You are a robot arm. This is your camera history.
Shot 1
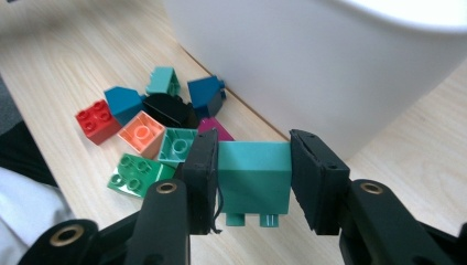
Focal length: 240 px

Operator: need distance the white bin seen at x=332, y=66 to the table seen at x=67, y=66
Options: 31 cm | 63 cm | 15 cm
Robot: 31 cm
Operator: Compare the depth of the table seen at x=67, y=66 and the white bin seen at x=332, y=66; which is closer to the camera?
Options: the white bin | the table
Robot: the white bin
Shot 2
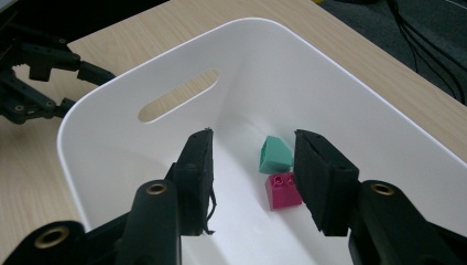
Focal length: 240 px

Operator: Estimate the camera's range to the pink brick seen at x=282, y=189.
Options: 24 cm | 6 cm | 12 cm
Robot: 24 cm
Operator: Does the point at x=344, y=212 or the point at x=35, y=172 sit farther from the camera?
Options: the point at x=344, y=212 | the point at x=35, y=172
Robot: the point at x=35, y=172
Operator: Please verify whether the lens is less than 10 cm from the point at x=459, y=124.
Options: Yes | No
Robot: No
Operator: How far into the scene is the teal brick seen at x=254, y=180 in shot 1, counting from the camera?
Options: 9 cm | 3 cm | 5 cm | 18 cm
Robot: 9 cm
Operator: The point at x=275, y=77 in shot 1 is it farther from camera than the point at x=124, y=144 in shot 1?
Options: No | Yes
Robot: No
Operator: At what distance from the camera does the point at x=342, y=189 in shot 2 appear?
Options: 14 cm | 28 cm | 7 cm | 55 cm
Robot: 7 cm
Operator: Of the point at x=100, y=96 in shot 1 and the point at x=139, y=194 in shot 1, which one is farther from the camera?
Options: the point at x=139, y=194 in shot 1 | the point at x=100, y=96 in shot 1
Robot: the point at x=100, y=96 in shot 1
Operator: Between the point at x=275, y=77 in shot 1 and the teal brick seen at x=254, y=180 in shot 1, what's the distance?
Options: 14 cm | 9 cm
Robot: 9 cm
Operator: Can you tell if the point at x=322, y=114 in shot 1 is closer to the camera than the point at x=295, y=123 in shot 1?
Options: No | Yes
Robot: Yes
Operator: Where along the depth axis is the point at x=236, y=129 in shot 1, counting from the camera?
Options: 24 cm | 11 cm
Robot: 24 cm
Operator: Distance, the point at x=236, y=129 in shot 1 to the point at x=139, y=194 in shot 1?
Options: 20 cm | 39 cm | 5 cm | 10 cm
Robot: 10 cm
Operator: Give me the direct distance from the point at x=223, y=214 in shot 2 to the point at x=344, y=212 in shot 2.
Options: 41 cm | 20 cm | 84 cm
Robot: 20 cm
